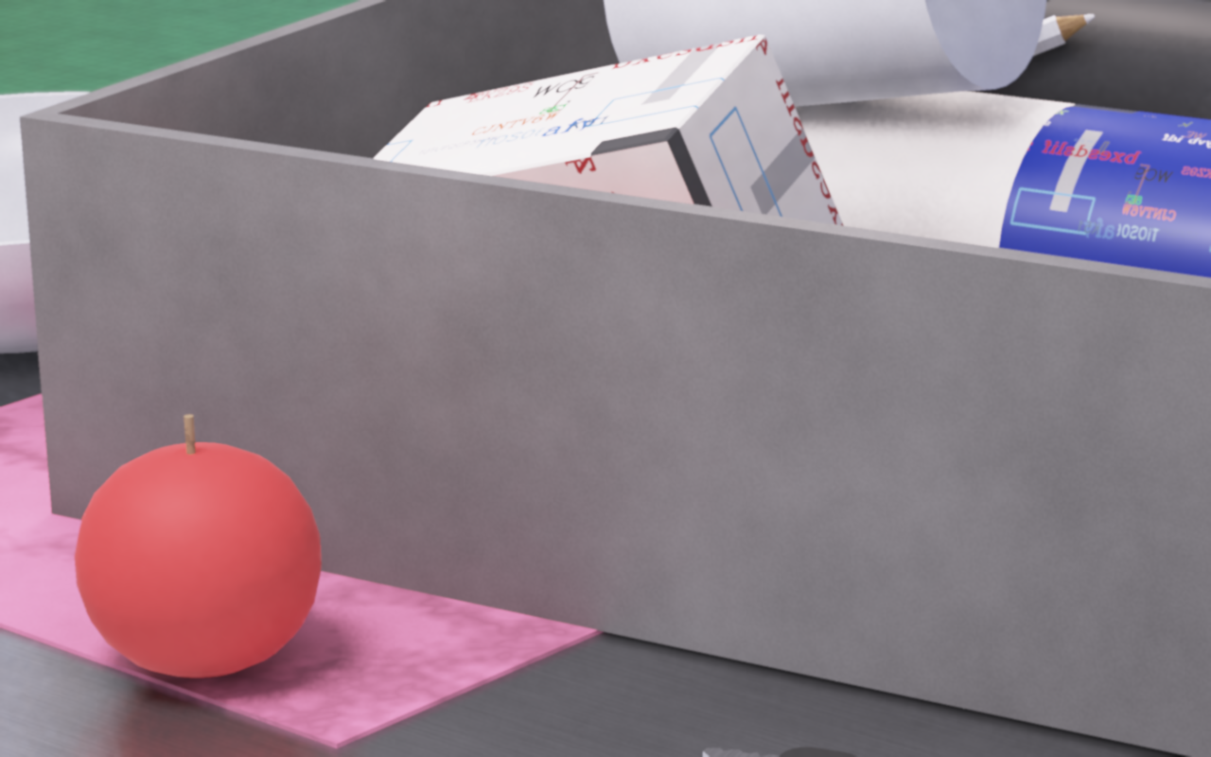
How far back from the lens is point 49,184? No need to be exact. About 112 cm from the camera.
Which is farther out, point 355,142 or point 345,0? Point 345,0, it's more distant.
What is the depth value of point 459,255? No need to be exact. 104 cm, roughly.
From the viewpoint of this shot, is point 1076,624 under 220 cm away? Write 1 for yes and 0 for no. 1
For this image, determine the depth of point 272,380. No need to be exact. It's 109 cm away.
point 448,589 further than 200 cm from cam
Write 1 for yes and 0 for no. 0
